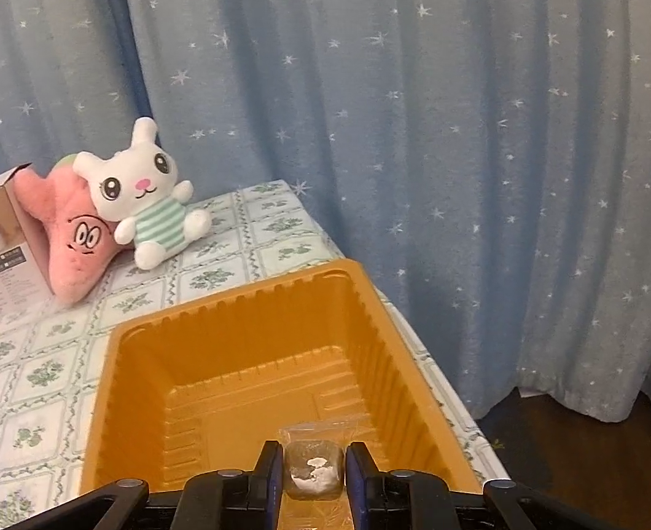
Prompt: Nearer to camera: the spot at pixel (86, 472), or the spot at pixel (212, 367)?
Response: spot at pixel (86, 472)

Prompt: The spot at pixel (149, 424) and the spot at pixel (67, 115): how much farther off is the second one? Use cm.
Response: 40.3

Prompt: 200 centimetres — is the spot at pixel (23, 133) closer than that to the camera?
Response: Yes

Prompt: For the log: distance between the spot at pixel (67, 115) and the spot at pixel (340, 100)? Use cm.
Response: 49.1

Prompt: From this vantage point, how far off is the spot at pixel (340, 100)? Use cm.
Response: 76.6

Prompt: So how far away from us is the spot at pixel (324, 211) in this picture? Use cm.
Response: 86.7

Prompt: What is the true 3D distance from the spot at pixel (212, 367) to the spot at pixel (149, 424)? Use cm.
Response: 7.6

